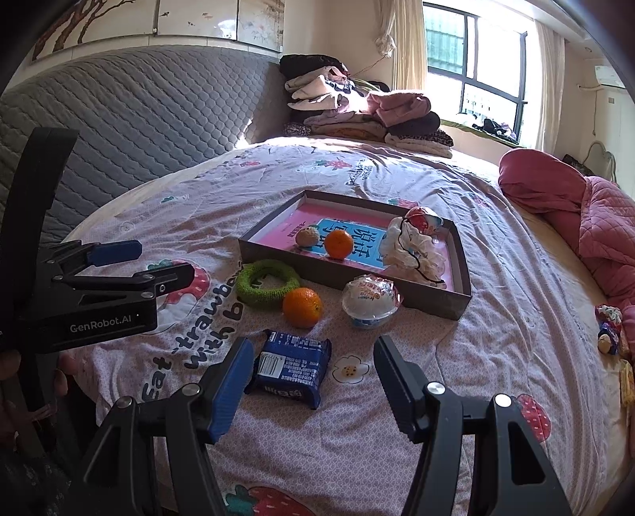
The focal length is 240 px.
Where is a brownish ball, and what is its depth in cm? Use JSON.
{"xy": [307, 237], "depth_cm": 33.5}
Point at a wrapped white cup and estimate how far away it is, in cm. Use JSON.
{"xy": [371, 301], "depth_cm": 20.5}
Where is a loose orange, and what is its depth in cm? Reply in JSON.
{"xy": [302, 307], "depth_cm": 22.7}
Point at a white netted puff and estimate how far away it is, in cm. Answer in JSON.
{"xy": [417, 249], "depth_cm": 28.8}
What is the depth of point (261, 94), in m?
1.02
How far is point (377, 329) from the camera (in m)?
0.24
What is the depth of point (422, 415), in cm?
6.6
